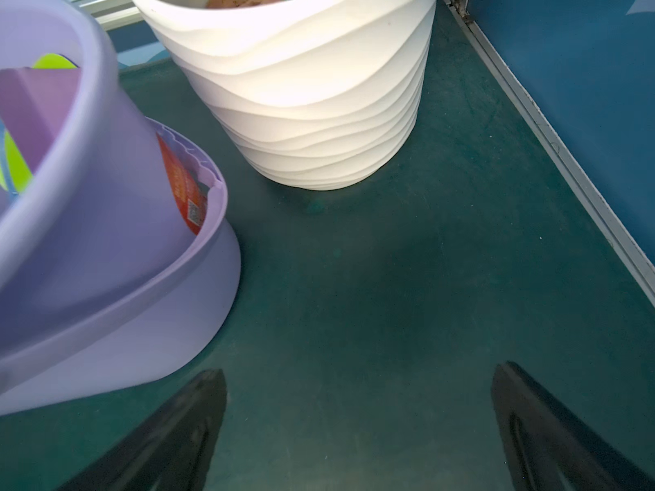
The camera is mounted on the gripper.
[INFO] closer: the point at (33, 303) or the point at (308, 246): The point at (33, 303).
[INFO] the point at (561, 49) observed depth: 26.7 cm.
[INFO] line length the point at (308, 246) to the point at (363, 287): 6.6 cm.
